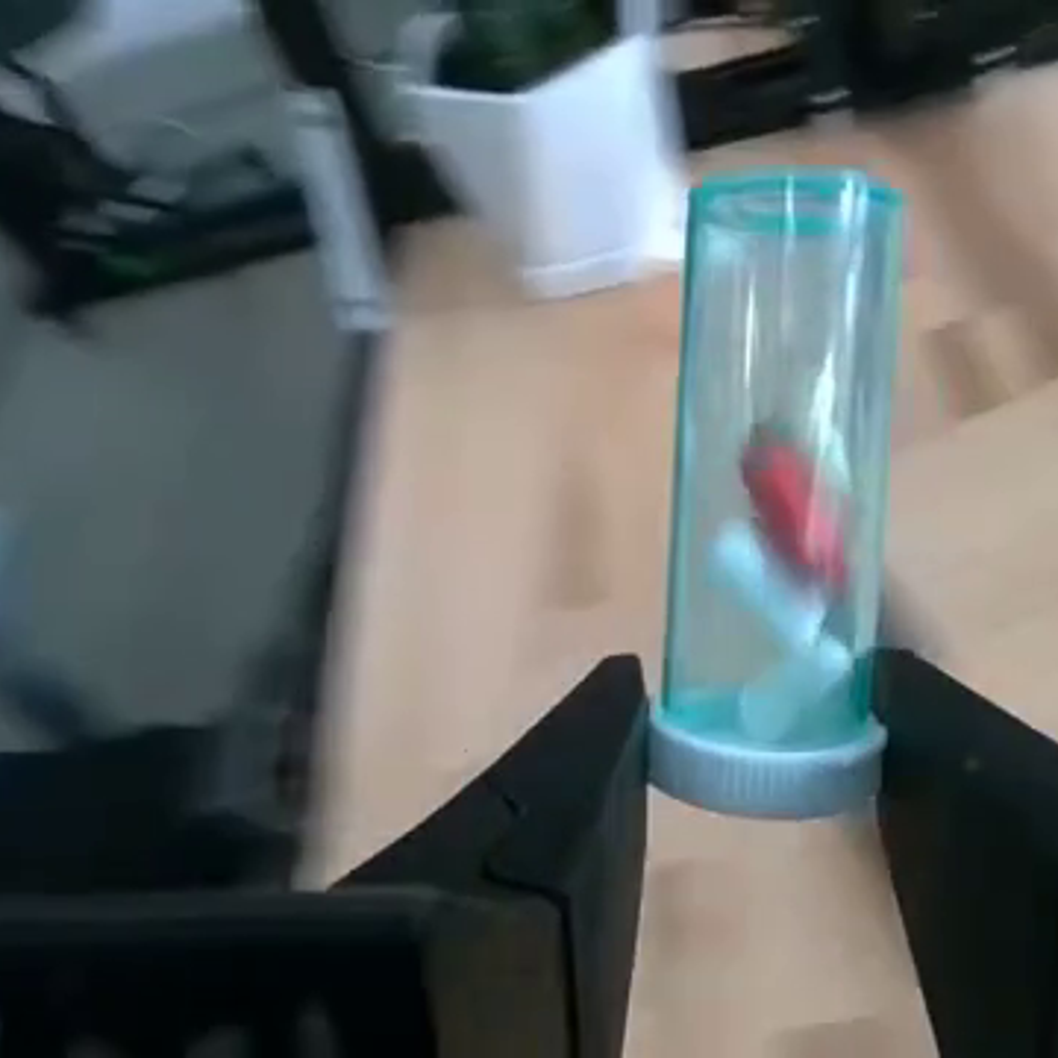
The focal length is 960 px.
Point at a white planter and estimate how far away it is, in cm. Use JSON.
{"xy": [553, 157], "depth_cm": 50.0}
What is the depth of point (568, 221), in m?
0.538
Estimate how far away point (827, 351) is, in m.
0.103
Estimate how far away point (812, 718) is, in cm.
9.9
